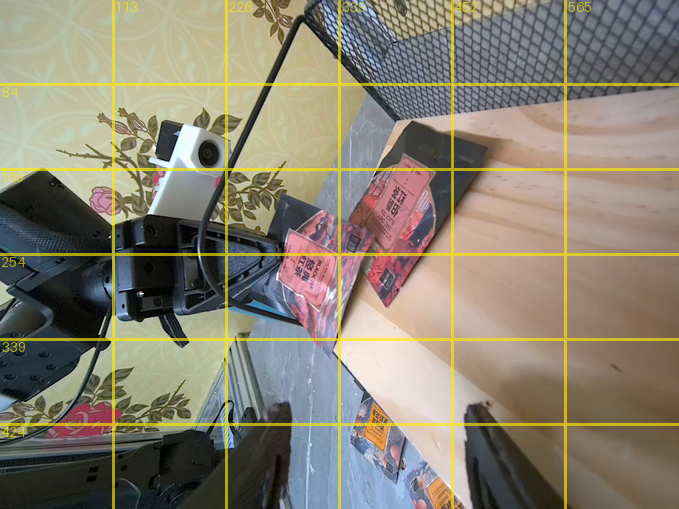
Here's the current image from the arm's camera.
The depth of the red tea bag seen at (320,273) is 176 millimeters.
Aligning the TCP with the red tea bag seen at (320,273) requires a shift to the left.
